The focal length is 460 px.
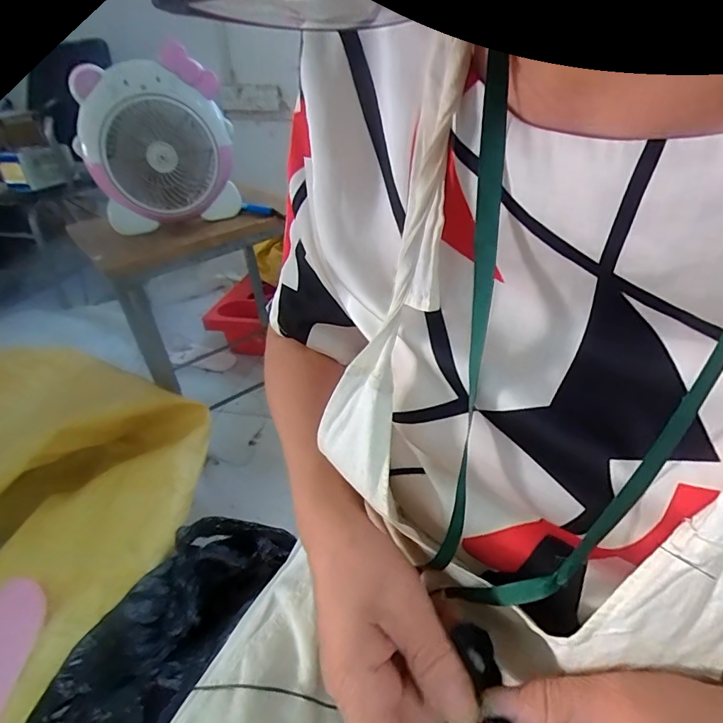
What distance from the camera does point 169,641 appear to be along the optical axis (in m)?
0.556

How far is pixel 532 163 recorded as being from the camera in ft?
0.560

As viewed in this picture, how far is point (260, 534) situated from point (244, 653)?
1.433ft

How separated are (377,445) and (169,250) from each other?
0.754m

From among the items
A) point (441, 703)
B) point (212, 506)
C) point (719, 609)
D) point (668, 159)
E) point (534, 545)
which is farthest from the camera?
point (212, 506)

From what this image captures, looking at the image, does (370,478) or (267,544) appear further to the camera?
(267,544)

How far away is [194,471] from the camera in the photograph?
78.3cm

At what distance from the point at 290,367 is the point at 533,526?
0.210 metres

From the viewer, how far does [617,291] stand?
0.172 meters

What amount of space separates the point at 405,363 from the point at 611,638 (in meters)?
0.148

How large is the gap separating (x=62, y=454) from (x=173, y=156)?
0.564m

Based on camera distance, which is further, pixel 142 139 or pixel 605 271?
pixel 142 139

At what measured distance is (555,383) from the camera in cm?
19.8

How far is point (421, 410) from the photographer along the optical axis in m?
0.243

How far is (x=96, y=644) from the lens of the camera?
51.7 cm

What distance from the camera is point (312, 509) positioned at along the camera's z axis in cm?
27.2

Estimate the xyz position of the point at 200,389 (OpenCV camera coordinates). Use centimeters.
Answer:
(-42.9, 7.4, 122.3)

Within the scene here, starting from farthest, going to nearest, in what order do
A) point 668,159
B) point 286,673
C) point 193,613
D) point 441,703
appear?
point 193,613 > point 286,673 > point 441,703 > point 668,159

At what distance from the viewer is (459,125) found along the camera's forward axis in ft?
0.629

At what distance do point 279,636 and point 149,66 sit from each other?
85.0 centimetres

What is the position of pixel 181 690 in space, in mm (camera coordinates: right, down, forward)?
(-193, 354, 495)

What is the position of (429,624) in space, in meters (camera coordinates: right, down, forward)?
(0.033, 0.129, 0.225)

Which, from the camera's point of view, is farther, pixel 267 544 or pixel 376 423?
pixel 267 544
